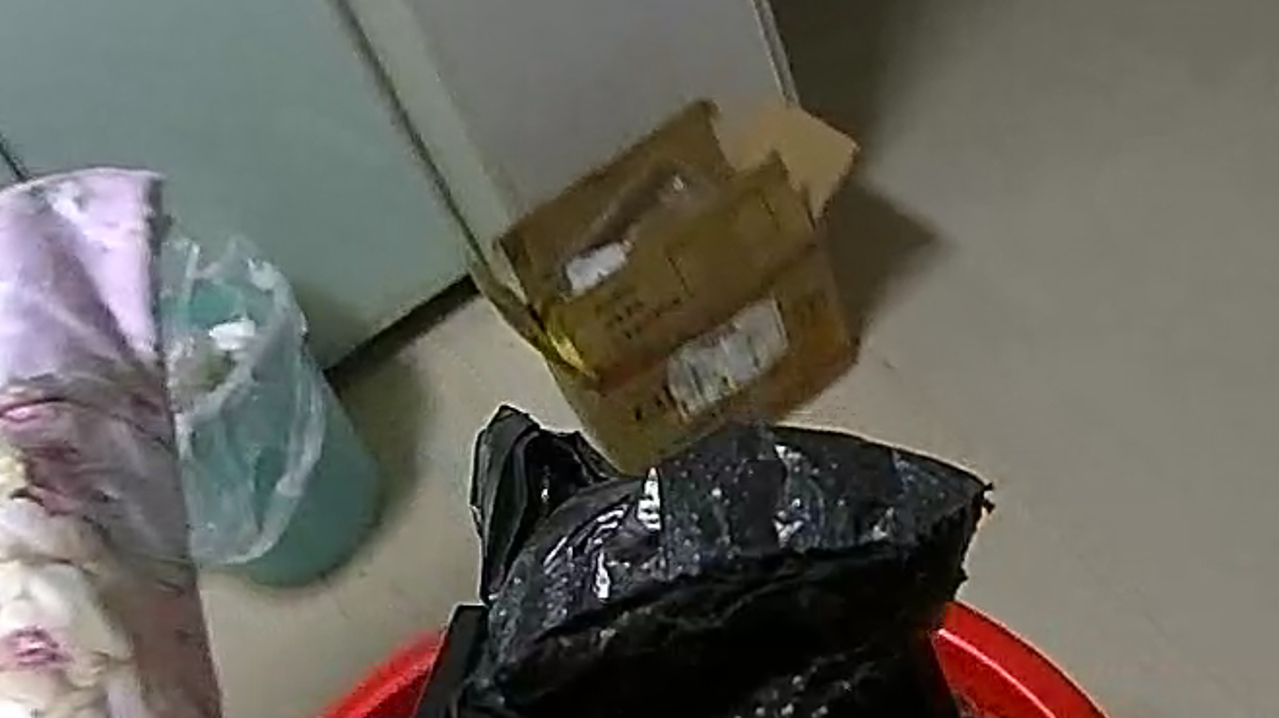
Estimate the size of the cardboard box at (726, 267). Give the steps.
Real span ≈ 28.7 cm
Opposite edges: (559, 378), (828, 201)
Span in the image = √((828 − 559)² + (378 − 201)²) = 322 px
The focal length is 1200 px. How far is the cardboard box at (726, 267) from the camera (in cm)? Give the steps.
Depth = focal length × real span ÷ span in the image = 1200 × 28.7 ÷ 322 = 107.0 cm
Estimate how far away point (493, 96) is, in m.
1.029
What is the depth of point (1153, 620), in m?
0.900
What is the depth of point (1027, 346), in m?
1.142
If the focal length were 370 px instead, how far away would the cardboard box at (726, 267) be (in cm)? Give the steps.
Depth = focal length × real span ÷ span in the image = 370 × 28.7 ÷ 322 = 33.0 cm
